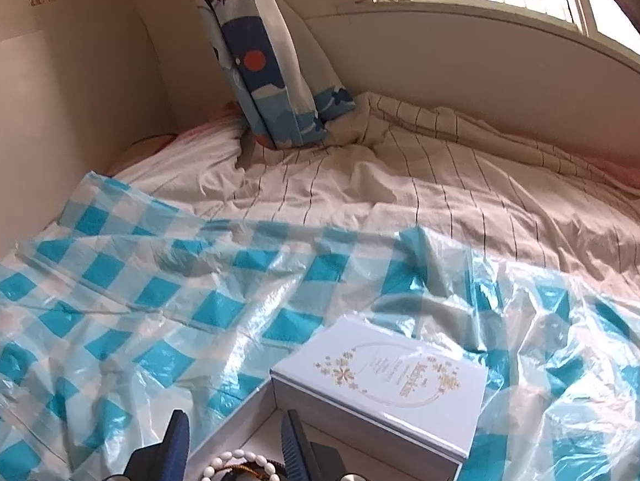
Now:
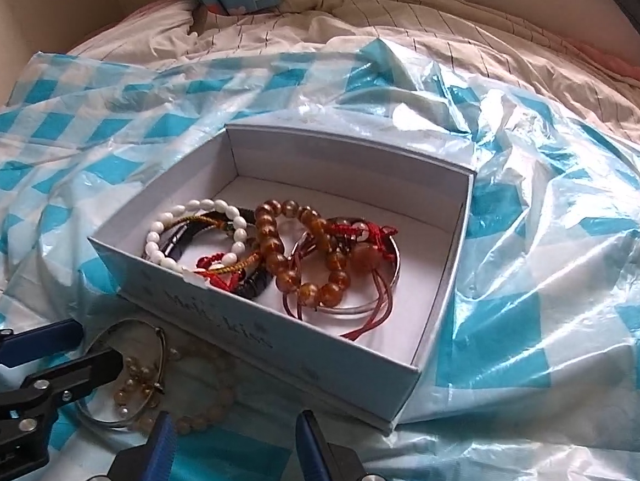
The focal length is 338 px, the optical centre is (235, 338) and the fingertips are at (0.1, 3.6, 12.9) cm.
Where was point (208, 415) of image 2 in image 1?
out of view
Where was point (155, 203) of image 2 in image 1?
[209, 451]
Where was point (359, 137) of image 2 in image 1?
[379, 416]
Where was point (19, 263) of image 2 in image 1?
[81, 450]
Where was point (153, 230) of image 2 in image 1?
[206, 476]
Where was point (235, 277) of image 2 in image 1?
out of view
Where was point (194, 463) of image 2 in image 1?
out of view
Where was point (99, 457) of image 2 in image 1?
out of view
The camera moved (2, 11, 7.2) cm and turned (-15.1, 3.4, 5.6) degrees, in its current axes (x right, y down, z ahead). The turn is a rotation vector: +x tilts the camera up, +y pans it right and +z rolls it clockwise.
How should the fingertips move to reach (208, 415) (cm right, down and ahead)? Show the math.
Match in image 1: out of view, so can't triangulate
Depth ≈ 15.6 cm
Right of the camera = (x - centre x) · depth / focal length = (208 - 235) · 15.6 / 338 = -1.2 cm
Down from the camera = (y - centre y) · depth / focal length = (415 - 338) · 15.6 / 338 = 3.6 cm
Offset = (right, down, depth) - fingertips = (-1.2, 3.6, 15.6) - (0.1, 3.6, 12.9) = (-1.3, 0.0, 2.7) cm
Is that point where the fingertips would close? no
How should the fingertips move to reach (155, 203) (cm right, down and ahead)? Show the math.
Match in image 1: (209, 451)
Lens distortion: too large to triangulate
Depth ≈ 20.1 cm
Right of the camera ≈ -5.1 cm
Down from the camera ≈ -8.7 cm
Offset = (right, down, depth) - fingertips = (-5.1, -8.7, 20.1) - (0.1, 3.6, 12.9) = (-5.2, -12.3, 7.2) cm
Is that point where the fingertips would close? no
